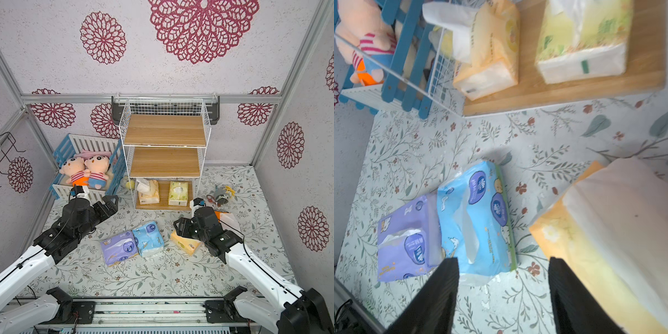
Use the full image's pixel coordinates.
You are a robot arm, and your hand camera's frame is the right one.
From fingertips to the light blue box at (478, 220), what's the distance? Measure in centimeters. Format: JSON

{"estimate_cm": 14.8}

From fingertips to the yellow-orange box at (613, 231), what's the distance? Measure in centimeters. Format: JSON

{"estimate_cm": 10.1}

